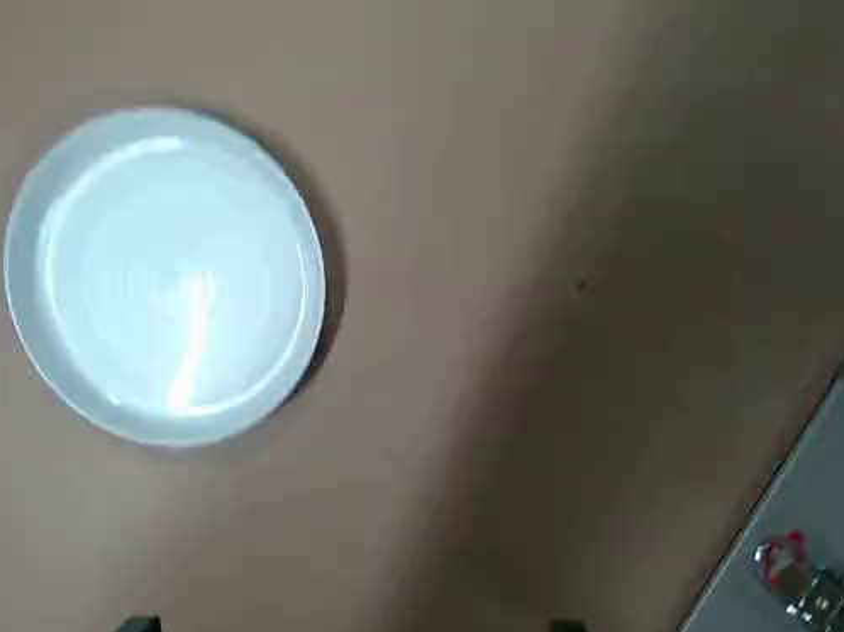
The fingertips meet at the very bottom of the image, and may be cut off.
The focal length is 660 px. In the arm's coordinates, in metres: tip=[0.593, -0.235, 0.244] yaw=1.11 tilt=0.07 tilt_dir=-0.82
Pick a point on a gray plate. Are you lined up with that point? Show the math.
Gray plate: at (163, 277)
Where the gripper would land: (398, 420)
Offset right in the image ≈ -0.136 m
Offset up in the image ≈ 0.085 m
Image right, in the arm's axes = (cos(yaw), sin(yaw)) = (cos(1.11), sin(1.11)) = (0.445, 0.896)
Image up, in the arm's axes = (-sin(yaw), cos(yaw)) = (-0.896, 0.445)
Move = offset right × image right + offset up × image up = -0.136 × (0.445, 0.896) + 0.085 × (-0.896, 0.445) = (-0.137, -0.084) m
Goal = tip + move = (0.593, -0.235) + (-0.137, -0.084) = (0.456, -0.319) m
Length of the move = √((-0.137)² + (-0.084)²) = 0.161 m
Lined up (within 0.02 m)? 0.161 ≥ 0.02, so no
